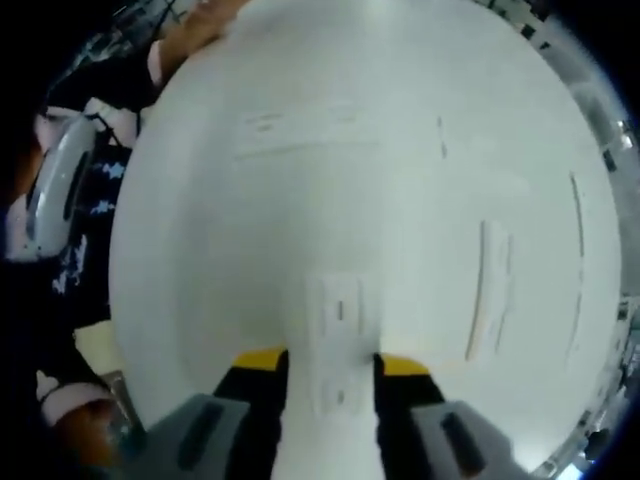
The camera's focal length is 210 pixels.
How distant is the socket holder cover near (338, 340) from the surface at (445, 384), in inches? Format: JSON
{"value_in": 3.8}
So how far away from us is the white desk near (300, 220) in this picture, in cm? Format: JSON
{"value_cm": 13.0}
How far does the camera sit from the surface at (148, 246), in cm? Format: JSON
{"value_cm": 13.6}
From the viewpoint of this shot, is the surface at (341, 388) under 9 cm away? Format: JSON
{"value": false}
